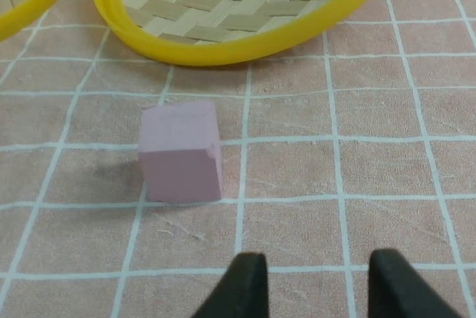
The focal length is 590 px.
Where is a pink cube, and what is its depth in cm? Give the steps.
Pixel: (178, 126)
Endpoints: (175, 104), (185, 203)
Span in the image = √((185 - 175)² + (203 - 104)²) = 100 px
True span ≈ 4.7 cm
Depth = focal length × true span / span in the image = 590 × 4.7 / 100 = 27.7 cm
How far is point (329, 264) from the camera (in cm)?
26.0
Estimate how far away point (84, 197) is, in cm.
29.1
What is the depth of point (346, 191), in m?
0.291
